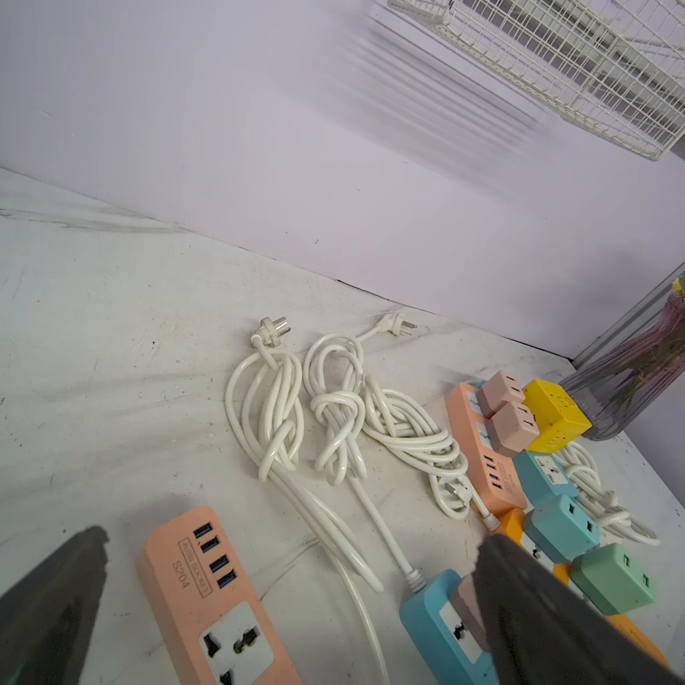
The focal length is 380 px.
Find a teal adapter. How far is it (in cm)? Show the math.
Position in the image: (561, 529)
Endpoints: (541, 548), (583, 511)
Apparent span = √((583 - 541)² + (548 - 511)²) = 56 px
Physical span ≈ 5.0 cm
Distance from the camera = focal length · physical span / apparent span = 380 · 5.0 / 56 = 33.9 cm
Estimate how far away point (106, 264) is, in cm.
43.2
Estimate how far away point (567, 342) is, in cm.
78.2
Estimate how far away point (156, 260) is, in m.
0.47
